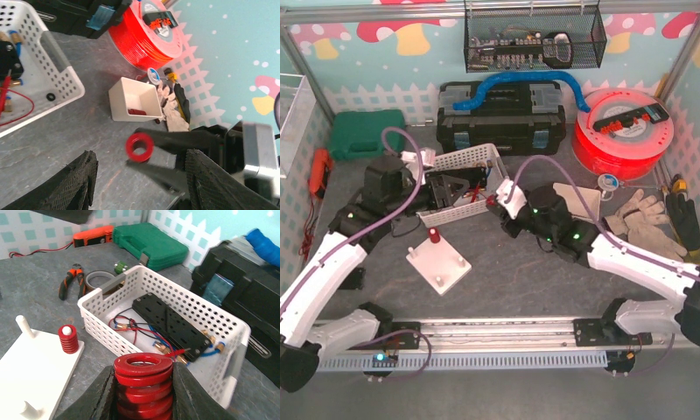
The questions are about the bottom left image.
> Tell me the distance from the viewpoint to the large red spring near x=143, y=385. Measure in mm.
Somewhere near 73 millimetres.
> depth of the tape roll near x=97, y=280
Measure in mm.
501 millimetres.
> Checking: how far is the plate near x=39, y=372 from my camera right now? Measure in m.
0.295 metres from the camera.
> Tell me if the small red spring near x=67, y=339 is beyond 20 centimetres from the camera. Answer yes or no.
yes
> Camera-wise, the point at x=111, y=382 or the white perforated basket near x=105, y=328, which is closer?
The point at x=111, y=382 is nearer.
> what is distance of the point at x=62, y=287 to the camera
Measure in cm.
About 43.2 centimetres from the camera.
